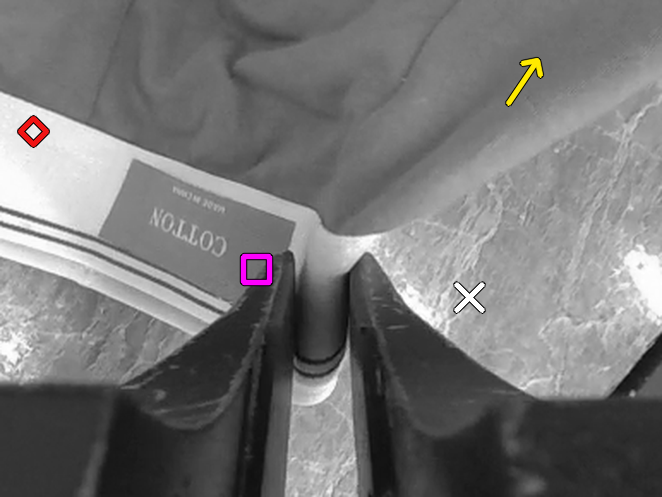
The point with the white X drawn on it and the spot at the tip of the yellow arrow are 9.8cm apart.
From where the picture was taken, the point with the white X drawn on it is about 23.3cm away.
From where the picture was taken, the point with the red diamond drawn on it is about 17.3cm away.
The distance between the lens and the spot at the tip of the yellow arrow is 15.6cm.
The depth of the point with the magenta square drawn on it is 16.5cm.
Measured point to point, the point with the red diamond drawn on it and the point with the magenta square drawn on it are 7.0cm apart.
